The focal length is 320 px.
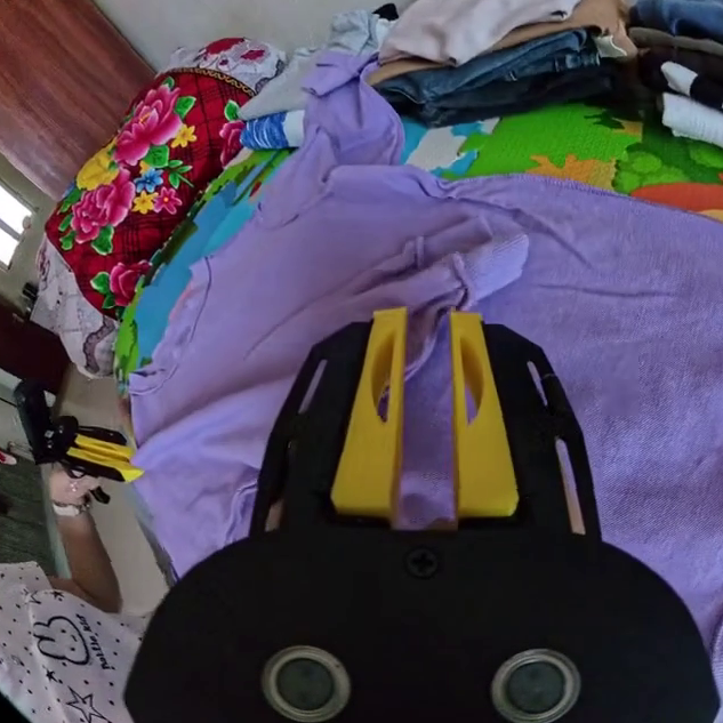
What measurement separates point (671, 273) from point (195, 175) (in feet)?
3.408

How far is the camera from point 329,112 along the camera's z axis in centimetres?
44.8

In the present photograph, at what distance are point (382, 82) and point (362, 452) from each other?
52.5cm

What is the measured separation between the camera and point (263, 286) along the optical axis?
0.415 m

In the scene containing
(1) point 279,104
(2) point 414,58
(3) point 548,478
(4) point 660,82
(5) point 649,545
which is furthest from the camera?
(1) point 279,104

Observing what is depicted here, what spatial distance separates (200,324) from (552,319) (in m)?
0.478

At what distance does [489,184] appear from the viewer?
27.8 cm

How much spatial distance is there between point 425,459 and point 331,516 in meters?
0.168

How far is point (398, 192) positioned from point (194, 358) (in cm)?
36.8

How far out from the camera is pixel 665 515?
4.77 inches

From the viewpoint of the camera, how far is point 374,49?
0.444 m

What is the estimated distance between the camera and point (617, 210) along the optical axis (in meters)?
0.196

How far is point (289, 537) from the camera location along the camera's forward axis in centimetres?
5.6

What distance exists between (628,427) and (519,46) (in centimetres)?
41.2

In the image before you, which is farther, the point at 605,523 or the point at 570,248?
the point at 570,248

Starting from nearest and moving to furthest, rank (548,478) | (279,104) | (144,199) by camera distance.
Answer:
(548,478)
(279,104)
(144,199)

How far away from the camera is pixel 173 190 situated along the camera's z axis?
74.8 centimetres

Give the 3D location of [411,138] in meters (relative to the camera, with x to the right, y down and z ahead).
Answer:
(0.065, -0.332, 0.404)

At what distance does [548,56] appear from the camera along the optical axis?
21.5 centimetres

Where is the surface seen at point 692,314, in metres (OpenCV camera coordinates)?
(0.227, -0.024, 0.143)

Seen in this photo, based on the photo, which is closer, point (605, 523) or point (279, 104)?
point (605, 523)

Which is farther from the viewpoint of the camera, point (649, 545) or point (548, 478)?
point (649, 545)

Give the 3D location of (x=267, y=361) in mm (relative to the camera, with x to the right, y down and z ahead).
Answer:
(-105, 1, 357)
